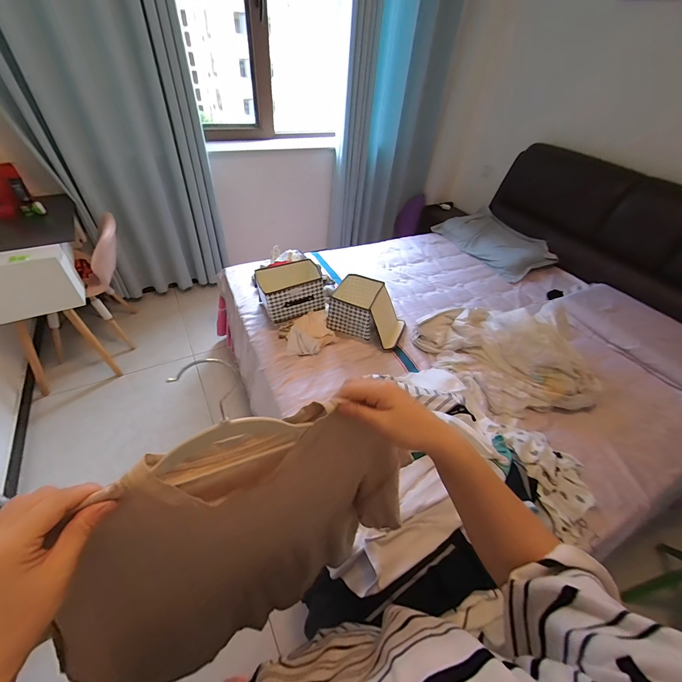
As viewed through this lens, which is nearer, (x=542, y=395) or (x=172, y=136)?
(x=542, y=395)

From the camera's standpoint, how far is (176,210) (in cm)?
210.7

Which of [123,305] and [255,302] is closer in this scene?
[255,302]

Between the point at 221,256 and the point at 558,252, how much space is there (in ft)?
7.949

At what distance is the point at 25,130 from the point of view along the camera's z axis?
158.6 cm

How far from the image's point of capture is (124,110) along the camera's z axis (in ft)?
5.641

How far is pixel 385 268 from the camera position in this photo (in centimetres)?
196.6

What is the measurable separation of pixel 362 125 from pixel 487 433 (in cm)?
242.5

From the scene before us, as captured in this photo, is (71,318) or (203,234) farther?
(203,234)

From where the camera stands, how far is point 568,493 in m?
0.994

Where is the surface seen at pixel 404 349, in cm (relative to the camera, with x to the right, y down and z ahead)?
(28.6, 3.9, 141.3)

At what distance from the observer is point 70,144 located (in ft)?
5.545

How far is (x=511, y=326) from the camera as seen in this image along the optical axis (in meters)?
1.298

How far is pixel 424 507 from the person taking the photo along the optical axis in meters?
0.742

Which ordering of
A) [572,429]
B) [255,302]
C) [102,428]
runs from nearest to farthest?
1. [572,429]
2. [255,302]
3. [102,428]

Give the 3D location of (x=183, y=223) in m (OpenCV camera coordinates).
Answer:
(-1.077, -0.806, 2.166)

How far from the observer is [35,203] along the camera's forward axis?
1618 mm

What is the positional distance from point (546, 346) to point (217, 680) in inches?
78.03

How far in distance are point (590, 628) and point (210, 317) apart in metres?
2.123

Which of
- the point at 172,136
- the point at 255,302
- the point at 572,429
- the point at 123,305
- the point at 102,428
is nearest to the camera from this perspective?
the point at 572,429

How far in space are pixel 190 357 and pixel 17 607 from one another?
6.191ft

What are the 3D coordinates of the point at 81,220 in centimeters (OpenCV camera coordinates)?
(-154.7, -72.1, 188.4)

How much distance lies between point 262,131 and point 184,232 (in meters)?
1.005
